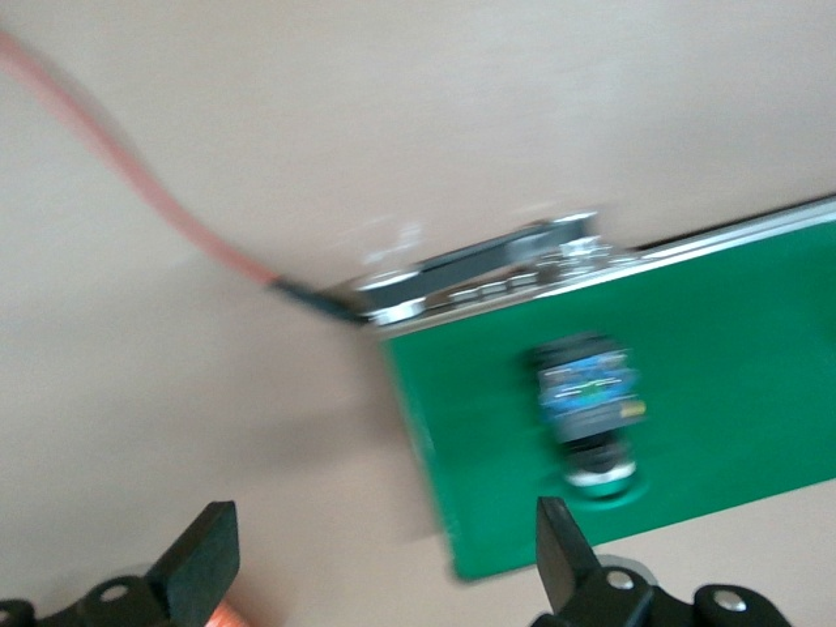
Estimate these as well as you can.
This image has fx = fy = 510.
Is it a move to the right to line the TCP up with the belt located at <732, 380>? Answer in JSON. Answer: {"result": true}
How far is the belt located at <732, 380> beyond where the jaws currently end, along the gripper axis (inches)? Answer in JSON. Answer: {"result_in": 3.7}
